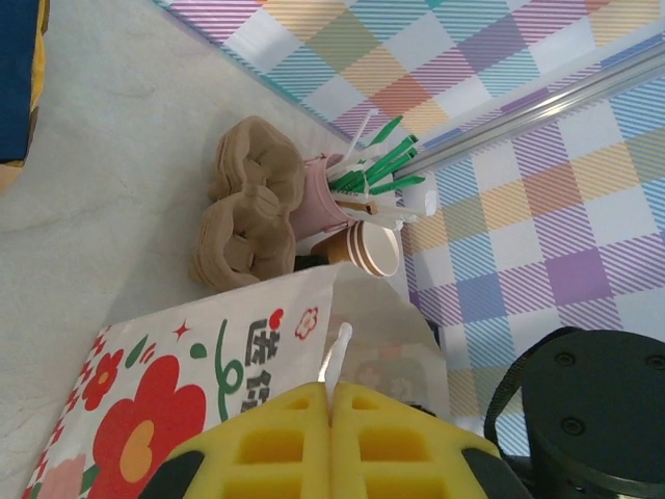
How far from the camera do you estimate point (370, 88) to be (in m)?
0.740

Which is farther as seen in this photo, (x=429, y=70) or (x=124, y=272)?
(x=429, y=70)

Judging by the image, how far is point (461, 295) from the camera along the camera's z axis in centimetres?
84.9

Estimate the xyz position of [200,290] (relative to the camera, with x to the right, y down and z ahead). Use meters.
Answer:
(-0.142, 0.045, 0.457)

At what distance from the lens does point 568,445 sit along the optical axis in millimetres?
122

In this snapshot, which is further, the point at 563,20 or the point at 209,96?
the point at 563,20

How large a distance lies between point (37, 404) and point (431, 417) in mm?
353

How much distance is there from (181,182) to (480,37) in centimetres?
52.6

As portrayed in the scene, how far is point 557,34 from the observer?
66.1cm

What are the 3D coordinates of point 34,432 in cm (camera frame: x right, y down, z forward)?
(-22.2, 13.8, 30.7)

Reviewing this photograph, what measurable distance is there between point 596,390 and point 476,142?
2.710 ft

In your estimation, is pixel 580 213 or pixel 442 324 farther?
pixel 442 324

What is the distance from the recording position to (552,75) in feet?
2.452

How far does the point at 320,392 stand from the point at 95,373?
0.291m

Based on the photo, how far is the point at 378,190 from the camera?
1.866 feet

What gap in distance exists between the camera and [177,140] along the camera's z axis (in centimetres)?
48.9

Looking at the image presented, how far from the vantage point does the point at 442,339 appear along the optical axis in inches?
33.60
